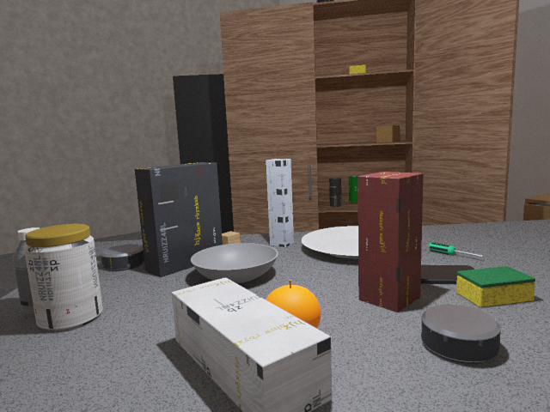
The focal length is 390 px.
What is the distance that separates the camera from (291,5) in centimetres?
157.0

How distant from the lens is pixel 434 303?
58.8 cm

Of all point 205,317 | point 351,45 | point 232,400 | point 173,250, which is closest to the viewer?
point 232,400

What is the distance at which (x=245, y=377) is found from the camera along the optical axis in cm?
35.9

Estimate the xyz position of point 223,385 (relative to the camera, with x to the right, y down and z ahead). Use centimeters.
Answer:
(-5.4, 18.6, 40.4)

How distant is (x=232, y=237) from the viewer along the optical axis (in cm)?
93.7

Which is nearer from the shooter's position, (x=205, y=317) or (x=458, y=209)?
(x=205, y=317)

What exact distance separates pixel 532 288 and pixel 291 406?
0.428 metres

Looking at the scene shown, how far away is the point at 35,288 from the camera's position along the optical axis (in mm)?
541

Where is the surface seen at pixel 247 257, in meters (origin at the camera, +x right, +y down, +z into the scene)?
(-0.057, 0.104, 0.794)

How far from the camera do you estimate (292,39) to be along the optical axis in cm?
159.3

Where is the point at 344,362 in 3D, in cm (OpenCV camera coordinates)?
(7.9, 17.9, 44.7)

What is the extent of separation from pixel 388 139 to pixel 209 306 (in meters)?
1.423

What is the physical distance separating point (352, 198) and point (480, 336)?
1.427 metres

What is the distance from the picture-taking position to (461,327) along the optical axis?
0.444 m

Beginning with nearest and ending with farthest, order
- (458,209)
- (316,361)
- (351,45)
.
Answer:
(316,361), (458,209), (351,45)

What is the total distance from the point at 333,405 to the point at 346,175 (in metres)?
1.575

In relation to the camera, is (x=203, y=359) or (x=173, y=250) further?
(x=173, y=250)

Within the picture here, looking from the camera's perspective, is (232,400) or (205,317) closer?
(232,400)

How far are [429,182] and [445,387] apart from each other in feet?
4.129

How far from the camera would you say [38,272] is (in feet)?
1.750

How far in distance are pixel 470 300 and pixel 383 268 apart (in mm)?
146

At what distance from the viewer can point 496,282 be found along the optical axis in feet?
1.848
